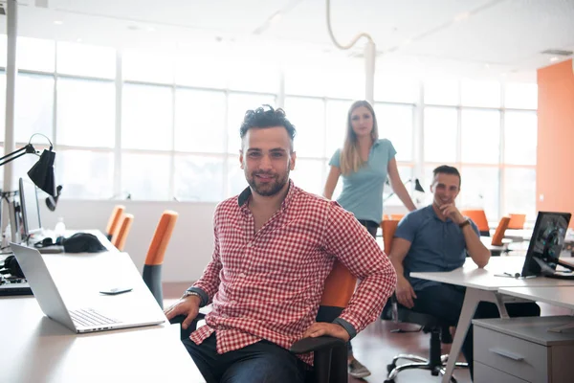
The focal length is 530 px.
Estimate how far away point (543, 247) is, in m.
2.521
